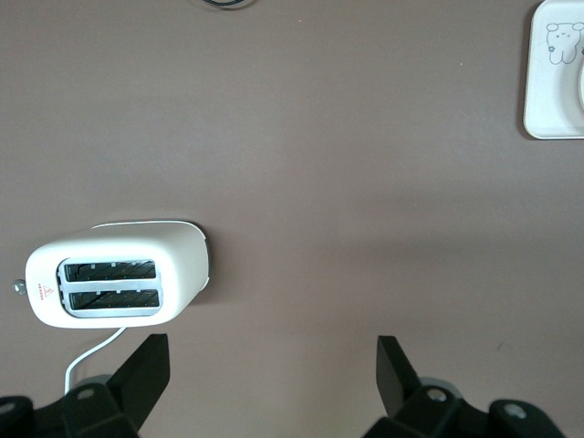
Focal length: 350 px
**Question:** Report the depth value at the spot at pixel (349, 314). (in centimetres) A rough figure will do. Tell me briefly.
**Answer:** Seen from the camera, the spot at pixel (349, 314) lies at a depth of 65 cm.

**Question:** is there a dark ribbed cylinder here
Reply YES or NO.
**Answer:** NO

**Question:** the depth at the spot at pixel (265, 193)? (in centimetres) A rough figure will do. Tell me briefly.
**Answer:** The spot at pixel (265, 193) has a depth from the camera of 62 cm.

